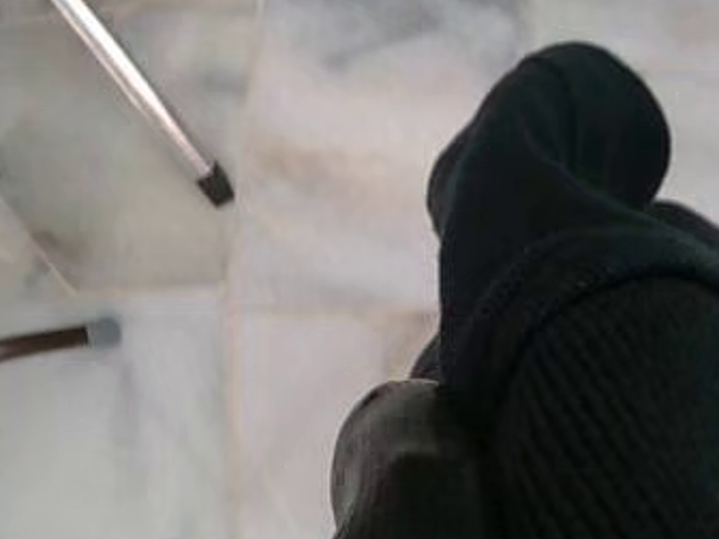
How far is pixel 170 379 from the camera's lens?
808 mm

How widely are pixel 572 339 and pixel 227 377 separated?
0.742 meters

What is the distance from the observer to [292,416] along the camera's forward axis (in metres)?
0.755

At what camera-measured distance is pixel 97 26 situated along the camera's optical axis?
754 mm

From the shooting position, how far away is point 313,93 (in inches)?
33.07

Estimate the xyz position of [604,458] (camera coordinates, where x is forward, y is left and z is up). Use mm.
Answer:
(57, -17, -13)

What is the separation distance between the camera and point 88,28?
0.747 m

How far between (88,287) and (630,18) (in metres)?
0.556

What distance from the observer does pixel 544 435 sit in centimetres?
6.0

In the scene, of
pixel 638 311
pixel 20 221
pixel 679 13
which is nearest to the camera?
pixel 638 311

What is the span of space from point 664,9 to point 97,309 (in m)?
0.582

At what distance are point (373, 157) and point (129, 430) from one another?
336 mm

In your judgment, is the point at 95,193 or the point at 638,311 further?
the point at 95,193

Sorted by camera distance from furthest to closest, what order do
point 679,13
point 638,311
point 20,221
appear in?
point 20,221
point 679,13
point 638,311

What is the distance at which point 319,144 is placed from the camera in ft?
2.696

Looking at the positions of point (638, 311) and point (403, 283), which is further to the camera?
point (403, 283)

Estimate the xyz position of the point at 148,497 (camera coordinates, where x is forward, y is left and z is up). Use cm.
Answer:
(78.4, 19.0, -20.7)

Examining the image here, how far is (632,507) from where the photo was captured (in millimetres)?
56

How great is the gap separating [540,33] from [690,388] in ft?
2.492

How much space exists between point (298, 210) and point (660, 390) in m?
0.755

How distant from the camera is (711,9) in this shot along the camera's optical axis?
0.726 metres

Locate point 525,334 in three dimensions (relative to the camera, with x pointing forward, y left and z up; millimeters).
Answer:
(67, -13, -5)

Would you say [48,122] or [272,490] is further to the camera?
[48,122]
